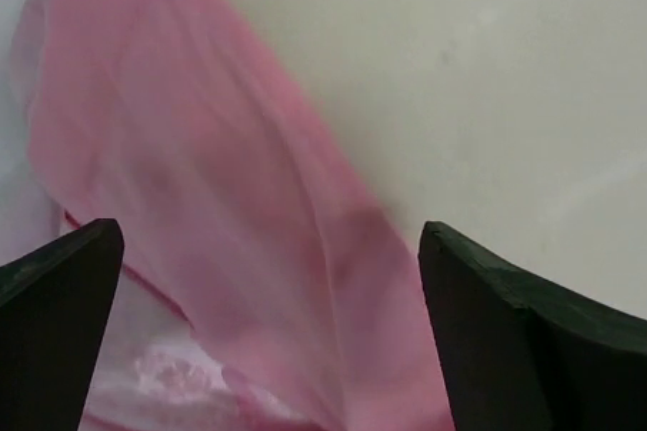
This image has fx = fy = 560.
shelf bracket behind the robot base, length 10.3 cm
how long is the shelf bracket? The shelf bracket is 10.3 cm long.
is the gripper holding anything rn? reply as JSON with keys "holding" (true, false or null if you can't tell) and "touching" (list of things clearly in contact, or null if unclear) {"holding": false, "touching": null}
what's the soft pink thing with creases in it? a piece of fabric
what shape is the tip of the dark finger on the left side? rounded, tapering
Determine whether the spot at (214, 247) is within 0.059 m of the end-effector fingertips. Yes
